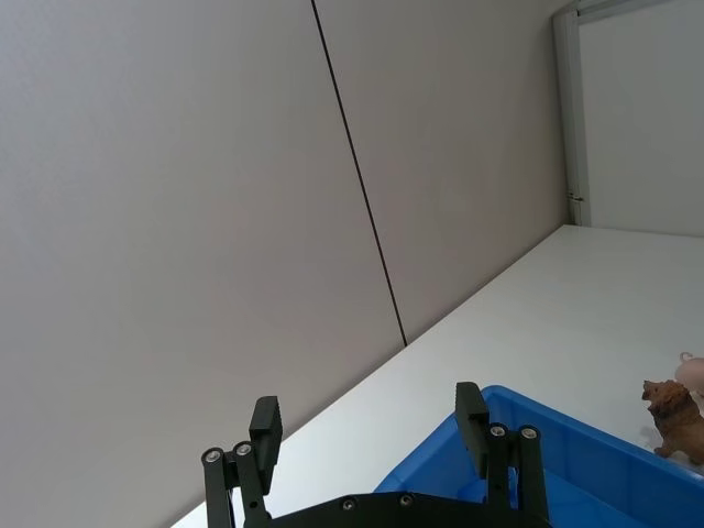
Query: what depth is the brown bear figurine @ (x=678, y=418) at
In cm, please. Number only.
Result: 32.3
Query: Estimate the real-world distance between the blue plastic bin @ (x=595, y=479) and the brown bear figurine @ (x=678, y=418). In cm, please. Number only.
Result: 7.7
